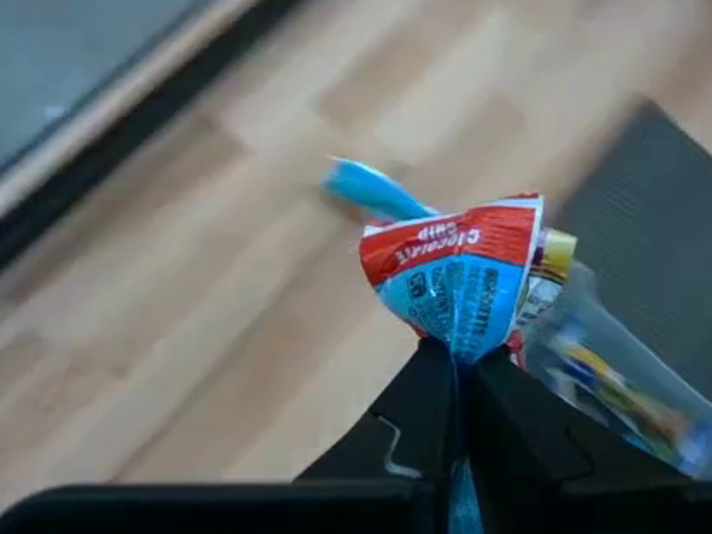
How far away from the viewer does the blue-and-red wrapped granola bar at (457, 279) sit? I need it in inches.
Close to 3.8 in.
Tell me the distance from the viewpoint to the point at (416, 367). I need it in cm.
9.0 cm.
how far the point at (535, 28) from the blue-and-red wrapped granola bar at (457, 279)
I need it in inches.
About 15.8 in, straight-line.
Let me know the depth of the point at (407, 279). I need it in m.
Its depth is about 0.102 m.
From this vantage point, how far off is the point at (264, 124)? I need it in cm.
It's 39.1 cm away.
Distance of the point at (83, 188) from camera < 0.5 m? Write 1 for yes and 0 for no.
1
